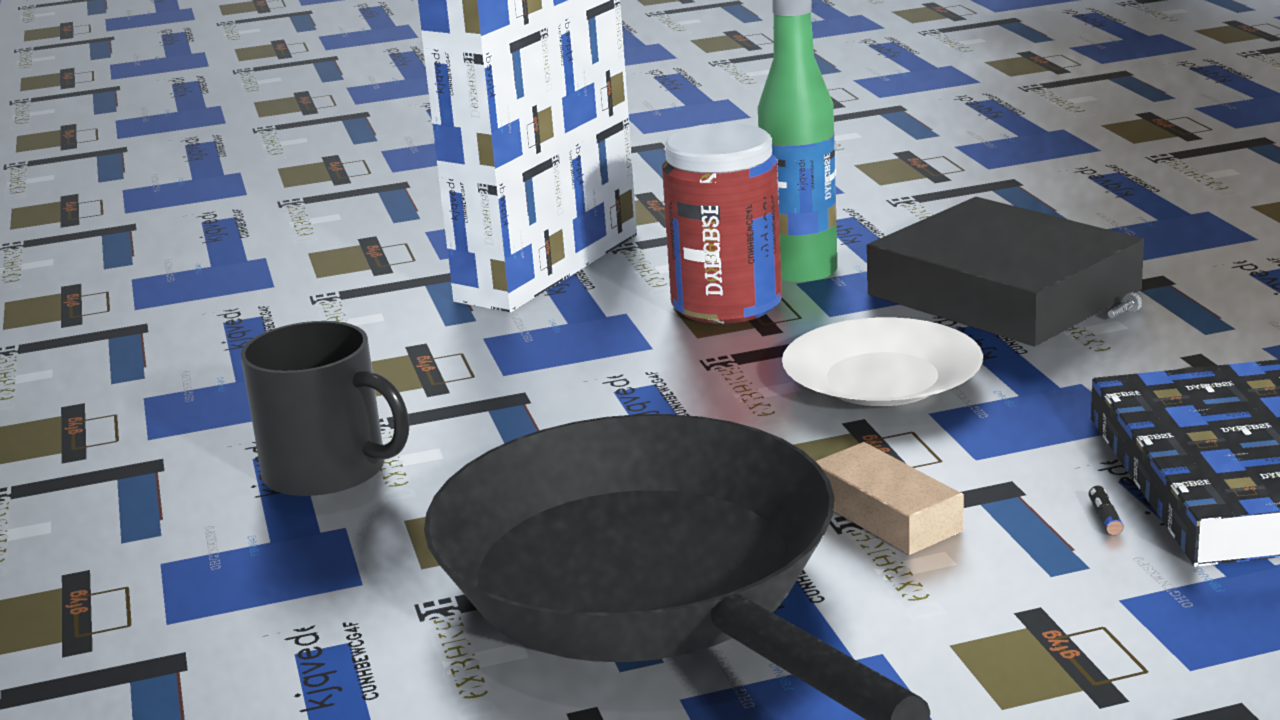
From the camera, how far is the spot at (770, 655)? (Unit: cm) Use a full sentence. From the viewpoint of this photo, the spot at (770, 655) is 93.7 cm away.
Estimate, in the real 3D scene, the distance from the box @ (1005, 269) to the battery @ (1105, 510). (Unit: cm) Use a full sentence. The real-world distance between the box @ (1005, 269) and the battery @ (1105, 510) is approximately 31.0 cm.
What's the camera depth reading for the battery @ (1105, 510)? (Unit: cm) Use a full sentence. The battery @ (1105, 510) is at a depth of 111.2 cm.
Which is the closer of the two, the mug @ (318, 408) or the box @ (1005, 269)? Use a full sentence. Of the mug @ (318, 408) and the box @ (1005, 269), nearest the camera position is the mug.
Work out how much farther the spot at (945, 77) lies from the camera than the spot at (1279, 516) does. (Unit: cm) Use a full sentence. From the camera, the spot at (945, 77) is more distant than the spot at (1279, 516) by 93.4 cm.
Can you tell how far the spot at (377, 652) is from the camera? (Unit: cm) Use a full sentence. Relative to the camera, the spot at (377, 652) sits at a depth of 104.3 cm.
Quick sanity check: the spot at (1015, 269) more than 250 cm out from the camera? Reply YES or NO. NO.
